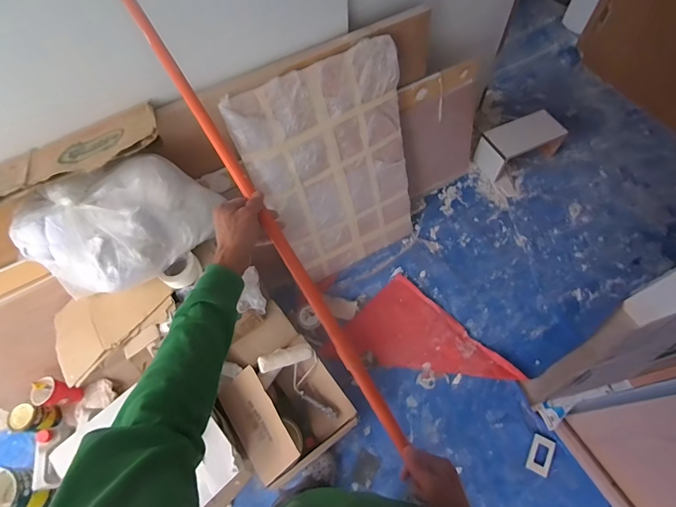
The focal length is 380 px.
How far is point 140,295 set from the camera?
1239 millimetres

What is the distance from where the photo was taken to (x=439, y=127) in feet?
5.335

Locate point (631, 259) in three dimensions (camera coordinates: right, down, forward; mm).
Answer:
(1329, 28, 1718)

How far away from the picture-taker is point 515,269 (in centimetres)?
172.9

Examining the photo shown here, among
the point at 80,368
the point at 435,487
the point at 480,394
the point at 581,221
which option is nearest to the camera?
the point at 435,487

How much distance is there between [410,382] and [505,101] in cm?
177.5

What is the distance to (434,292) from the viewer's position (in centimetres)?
166.9

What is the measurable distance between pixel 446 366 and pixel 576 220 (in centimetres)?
98.9

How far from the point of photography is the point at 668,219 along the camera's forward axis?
1844 mm

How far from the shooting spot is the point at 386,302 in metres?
1.648

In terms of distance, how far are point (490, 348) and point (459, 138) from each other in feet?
3.046

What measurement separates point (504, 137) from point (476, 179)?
0.243 metres

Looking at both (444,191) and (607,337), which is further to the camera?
(444,191)

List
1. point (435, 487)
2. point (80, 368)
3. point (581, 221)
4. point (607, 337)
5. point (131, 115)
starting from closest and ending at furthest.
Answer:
point (435, 487)
point (131, 115)
point (80, 368)
point (607, 337)
point (581, 221)

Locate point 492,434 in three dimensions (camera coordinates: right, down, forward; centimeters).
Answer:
(57.6, 67.9, 141.6)

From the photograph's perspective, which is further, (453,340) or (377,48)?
(453,340)

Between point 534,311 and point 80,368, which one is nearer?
point 80,368

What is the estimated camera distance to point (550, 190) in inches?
75.63

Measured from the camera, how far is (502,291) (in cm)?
168.0

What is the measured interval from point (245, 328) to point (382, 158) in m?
0.826

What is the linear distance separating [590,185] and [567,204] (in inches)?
7.34

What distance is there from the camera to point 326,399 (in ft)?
4.326

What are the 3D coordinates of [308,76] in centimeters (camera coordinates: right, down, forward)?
(-9.2, -55.2, 118.4)
